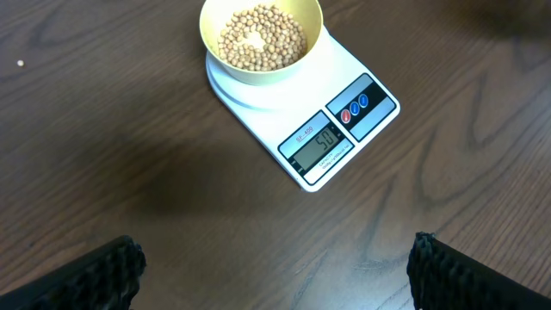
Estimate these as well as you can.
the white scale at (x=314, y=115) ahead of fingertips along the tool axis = 22 centimetres
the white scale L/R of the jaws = right
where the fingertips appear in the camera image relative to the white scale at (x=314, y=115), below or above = below
